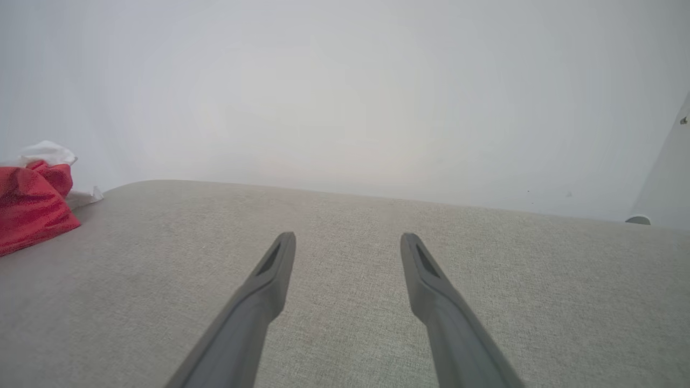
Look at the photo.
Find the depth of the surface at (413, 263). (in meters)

0.089 meters.

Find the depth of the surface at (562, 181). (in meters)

0.440 meters.

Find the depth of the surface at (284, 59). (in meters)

0.496 meters.

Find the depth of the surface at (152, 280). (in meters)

0.251 meters.

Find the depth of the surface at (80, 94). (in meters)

0.735 meters.

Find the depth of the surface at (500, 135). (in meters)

0.440 meters.

